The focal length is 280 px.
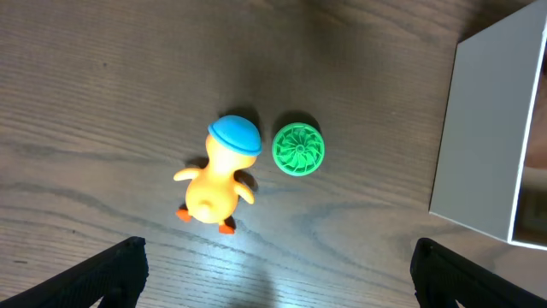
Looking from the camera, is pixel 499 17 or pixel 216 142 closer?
pixel 216 142

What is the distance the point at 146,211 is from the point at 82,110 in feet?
0.409

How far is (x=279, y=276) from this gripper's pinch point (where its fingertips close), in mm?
225

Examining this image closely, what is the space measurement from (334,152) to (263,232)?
0.114m

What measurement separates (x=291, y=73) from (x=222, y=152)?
0.375 feet

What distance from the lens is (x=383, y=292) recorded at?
0.302m

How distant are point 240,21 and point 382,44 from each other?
0.153 meters

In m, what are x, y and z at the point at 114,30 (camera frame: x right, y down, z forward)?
(-0.167, -0.129, 0.287)

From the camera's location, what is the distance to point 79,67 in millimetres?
286

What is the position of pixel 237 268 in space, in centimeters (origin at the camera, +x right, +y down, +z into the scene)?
(-4.1, 12.1, 29.6)

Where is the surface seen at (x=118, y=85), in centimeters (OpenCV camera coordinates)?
(-16.4, -7.3, 28.8)

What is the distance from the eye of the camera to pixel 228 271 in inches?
11.65

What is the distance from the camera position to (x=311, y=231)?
0.298 metres

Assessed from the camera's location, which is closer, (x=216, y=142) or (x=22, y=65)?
(x=216, y=142)

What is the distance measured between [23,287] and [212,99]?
0.913 feet

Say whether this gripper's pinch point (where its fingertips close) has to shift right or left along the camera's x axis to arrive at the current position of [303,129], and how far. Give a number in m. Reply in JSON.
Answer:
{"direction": "right", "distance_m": 0.028}

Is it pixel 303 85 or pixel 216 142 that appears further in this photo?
pixel 303 85

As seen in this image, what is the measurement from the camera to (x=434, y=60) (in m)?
0.299

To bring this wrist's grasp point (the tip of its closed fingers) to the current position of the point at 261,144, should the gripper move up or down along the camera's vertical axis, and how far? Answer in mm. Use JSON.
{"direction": "up", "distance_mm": 45}

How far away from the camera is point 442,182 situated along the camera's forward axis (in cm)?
29.0

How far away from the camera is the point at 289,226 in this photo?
297mm

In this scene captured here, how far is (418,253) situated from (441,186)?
0.781ft

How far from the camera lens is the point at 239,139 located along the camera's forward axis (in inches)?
9.76

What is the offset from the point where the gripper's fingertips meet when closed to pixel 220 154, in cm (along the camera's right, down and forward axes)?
(-4.9, -3.4, 15.6)

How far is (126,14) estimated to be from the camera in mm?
287
